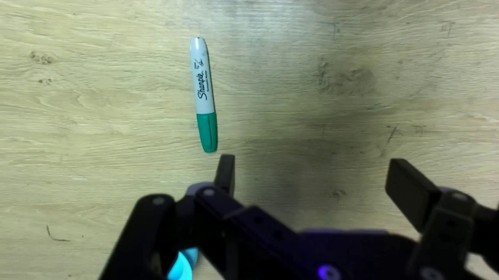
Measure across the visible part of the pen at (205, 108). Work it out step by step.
True size ≈ 13.9 cm
Endpoints: (197, 37), (210, 152)
Size in the image = sqrt((210 - 197)^2 + (152 - 37)^2) = 116 px
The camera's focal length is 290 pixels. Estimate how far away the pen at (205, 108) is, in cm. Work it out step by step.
Distance from the camera = focal length * true size / size in the image = 290 * 13.9 / 116 = 34.8 cm
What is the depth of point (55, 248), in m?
0.439
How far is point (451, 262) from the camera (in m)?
0.073
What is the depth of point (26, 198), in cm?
40.9
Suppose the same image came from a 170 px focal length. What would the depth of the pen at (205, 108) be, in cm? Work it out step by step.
Distance from the camera = focal length * true size / size in the image = 170 * 13.9 / 116 = 20.4 cm
